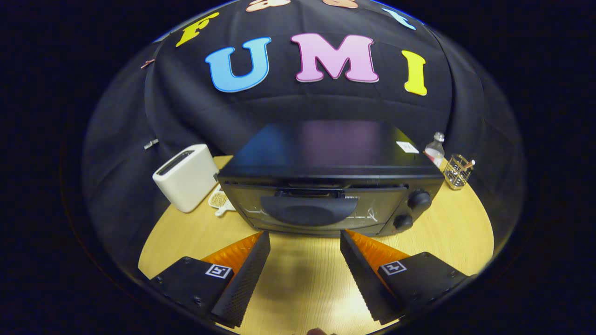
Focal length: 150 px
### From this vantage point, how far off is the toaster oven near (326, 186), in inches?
Approx. 6.8 in

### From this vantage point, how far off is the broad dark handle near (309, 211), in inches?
Approx. 6.7 in

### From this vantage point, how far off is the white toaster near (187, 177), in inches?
Approx. 13.6 in

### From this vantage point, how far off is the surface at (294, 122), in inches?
Approx. 13.1 in

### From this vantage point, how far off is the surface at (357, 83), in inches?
Approx. 19.7 in

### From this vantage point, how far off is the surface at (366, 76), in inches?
Approx. 18.8 in

